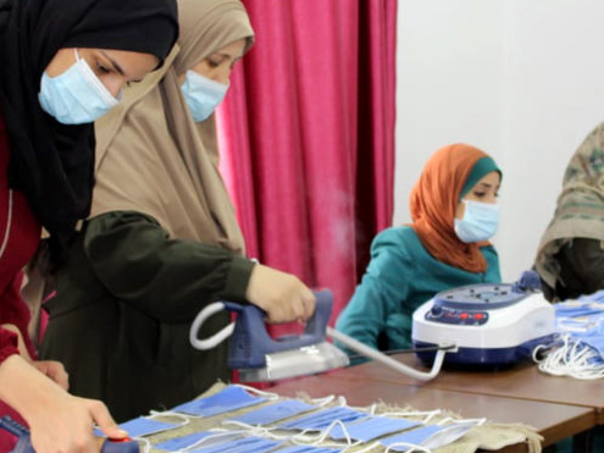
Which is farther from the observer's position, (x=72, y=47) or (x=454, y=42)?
(x=454, y=42)

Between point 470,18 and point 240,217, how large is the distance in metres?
1.80

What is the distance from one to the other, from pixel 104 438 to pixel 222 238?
3.61 feet

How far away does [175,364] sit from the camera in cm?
219

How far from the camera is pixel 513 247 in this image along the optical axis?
522cm

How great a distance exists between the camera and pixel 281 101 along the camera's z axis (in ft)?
12.3

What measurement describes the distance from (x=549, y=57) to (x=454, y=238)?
215 centimetres

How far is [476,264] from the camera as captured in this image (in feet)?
10.4

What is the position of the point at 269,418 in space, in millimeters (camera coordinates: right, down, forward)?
(-51, 295, 1862)

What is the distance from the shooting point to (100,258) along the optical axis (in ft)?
6.99

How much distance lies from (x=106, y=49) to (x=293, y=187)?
2222 millimetres

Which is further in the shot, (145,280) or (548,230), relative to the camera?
(548,230)

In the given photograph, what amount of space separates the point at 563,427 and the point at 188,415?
0.59 m

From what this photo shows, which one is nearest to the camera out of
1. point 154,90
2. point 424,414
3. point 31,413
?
point 31,413

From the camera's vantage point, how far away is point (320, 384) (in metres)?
2.21

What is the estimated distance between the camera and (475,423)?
1.84 meters

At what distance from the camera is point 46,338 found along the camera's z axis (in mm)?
2212

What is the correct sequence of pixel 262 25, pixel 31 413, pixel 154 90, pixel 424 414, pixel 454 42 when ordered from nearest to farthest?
pixel 31 413 < pixel 424 414 < pixel 154 90 < pixel 262 25 < pixel 454 42

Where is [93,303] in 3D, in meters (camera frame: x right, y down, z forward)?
(-0.38, 0.14, 2.18)

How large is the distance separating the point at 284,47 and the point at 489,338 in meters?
1.70

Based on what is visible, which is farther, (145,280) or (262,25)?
(262,25)

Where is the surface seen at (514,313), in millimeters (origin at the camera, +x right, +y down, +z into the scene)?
(410, 167, 2342)

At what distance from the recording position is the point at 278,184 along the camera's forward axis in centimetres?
375
